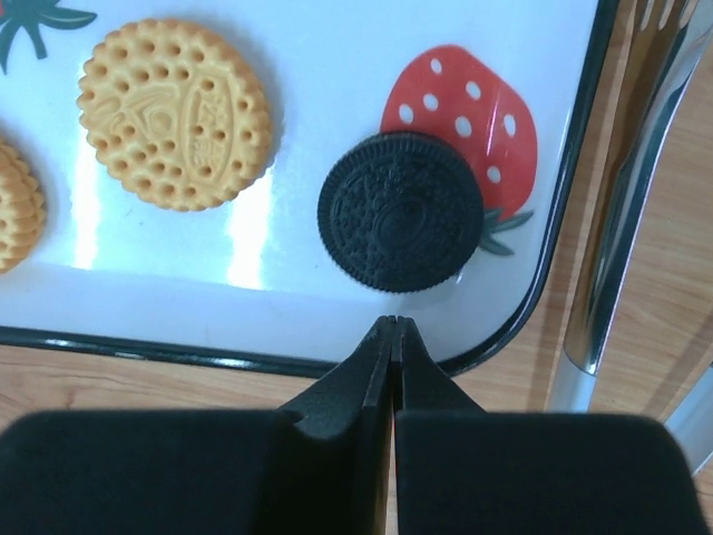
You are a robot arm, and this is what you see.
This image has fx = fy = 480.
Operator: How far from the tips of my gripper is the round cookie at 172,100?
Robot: 8.9 centimetres
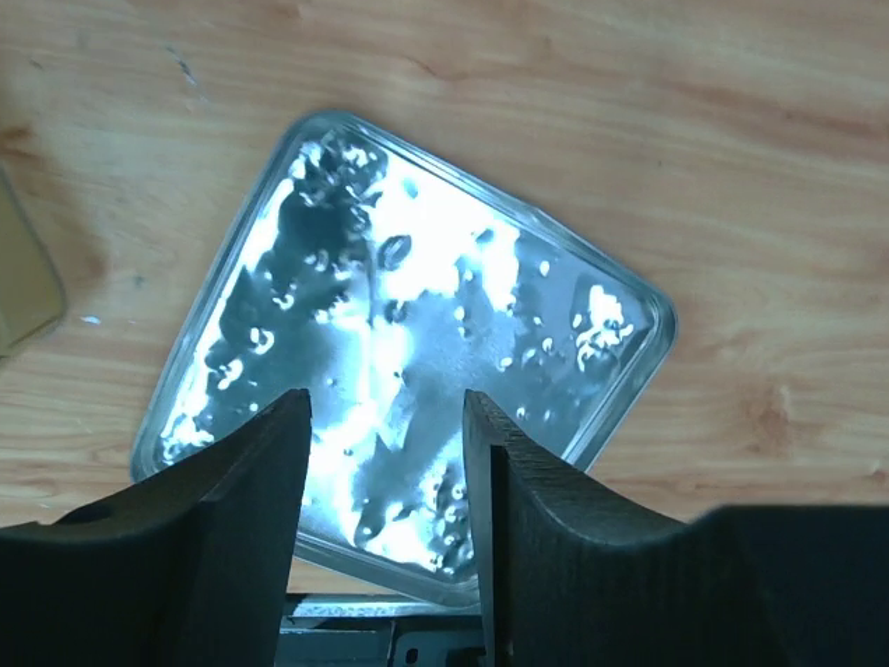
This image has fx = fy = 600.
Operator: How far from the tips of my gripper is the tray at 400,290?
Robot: 11.0 centimetres
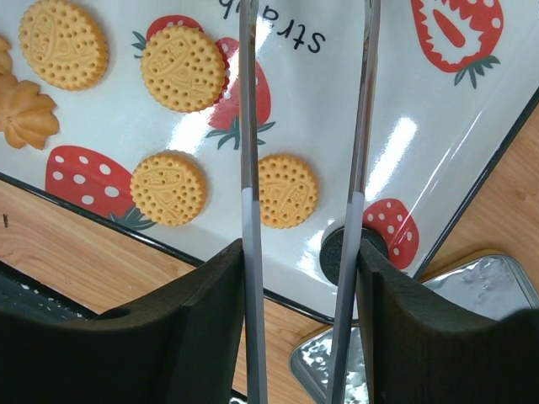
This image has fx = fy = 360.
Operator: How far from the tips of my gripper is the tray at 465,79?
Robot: 14.4 centimetres
